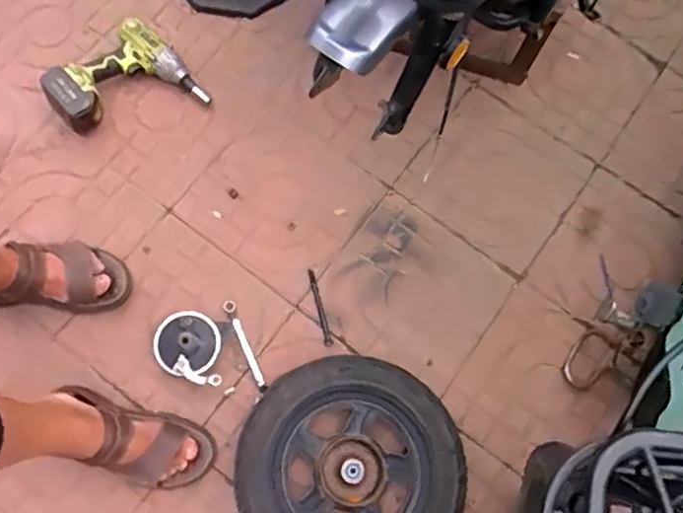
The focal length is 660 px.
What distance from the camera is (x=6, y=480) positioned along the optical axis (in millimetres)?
996

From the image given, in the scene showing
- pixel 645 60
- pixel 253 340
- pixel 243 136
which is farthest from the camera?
pixel 645 60

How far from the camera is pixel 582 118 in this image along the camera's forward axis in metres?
1.362

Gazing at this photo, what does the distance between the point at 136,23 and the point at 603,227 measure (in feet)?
3.177

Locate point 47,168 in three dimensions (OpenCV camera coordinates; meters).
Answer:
(-0.542, -0.163, 1.200)

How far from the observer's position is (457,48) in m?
0.819

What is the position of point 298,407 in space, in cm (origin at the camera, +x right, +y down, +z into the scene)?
(-7.2, 25.0, 108.8)

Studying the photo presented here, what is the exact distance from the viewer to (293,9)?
130.8cm

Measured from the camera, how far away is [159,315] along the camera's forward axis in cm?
112.2

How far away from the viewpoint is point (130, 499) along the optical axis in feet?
3.376

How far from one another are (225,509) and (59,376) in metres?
0.358

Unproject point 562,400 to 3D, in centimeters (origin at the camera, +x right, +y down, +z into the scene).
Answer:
(37.6, 24.5, 114.2)

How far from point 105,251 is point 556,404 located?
0.820 meters

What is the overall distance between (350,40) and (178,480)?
0.715 meters

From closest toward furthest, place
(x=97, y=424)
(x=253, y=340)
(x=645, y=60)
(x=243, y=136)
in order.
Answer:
(x=97, y=424), (x=253, y=340), (x=243, y=136), (x=645, y=60)

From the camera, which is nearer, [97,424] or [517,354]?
[97,424]

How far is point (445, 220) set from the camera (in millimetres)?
1241

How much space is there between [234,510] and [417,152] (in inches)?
28.84

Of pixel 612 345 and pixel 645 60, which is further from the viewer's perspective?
pixel 645 60

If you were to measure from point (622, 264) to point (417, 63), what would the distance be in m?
0.615

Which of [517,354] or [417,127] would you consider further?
[417,127]

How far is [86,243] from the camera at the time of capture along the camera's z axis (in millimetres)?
1157

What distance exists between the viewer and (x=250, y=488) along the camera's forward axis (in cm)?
103.3
